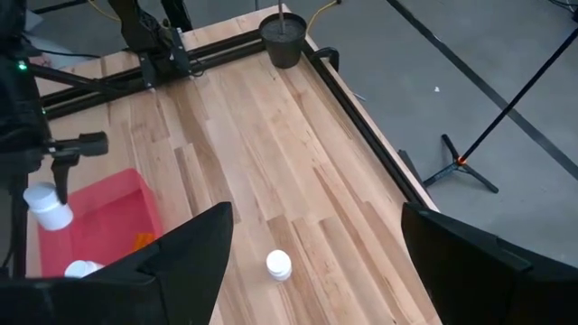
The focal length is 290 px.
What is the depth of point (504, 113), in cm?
114.4
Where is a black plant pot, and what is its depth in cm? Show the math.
Location: (284, 44)
Edge pixels: (263, 40), (303, 40)
Size in the image = 303 - 263 = 40 px
Real size ≈ 10.0 cm
Distance from the camera = focal length × real size / size in the image = 290 × 10.0 / 40 = 72.5 cm
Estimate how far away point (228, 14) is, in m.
2.326
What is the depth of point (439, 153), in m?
1.634
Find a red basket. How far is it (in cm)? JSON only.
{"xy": [113, 227], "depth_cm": 58.2}
